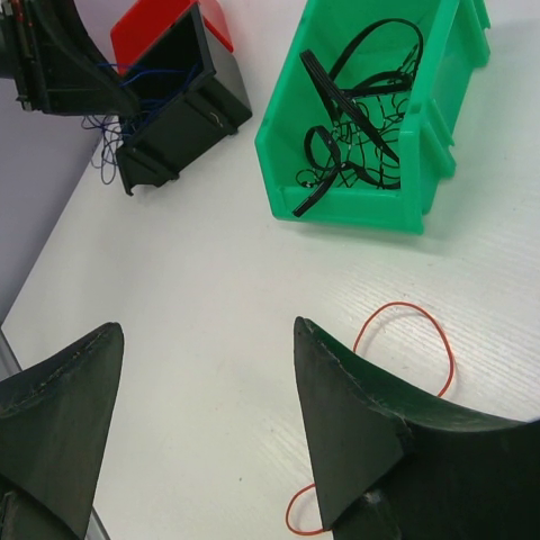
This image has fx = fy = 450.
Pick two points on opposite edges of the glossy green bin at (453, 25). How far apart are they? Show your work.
True span ≈ 13.0 cm
Opposite edges: (271, 98), (457, 117)
Span in the image = sqrt((457 - 271)^2 + (117 - 98)^2) = 187 px
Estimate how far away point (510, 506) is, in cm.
4.3
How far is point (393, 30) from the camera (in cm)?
33.7
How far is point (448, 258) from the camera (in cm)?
28.9
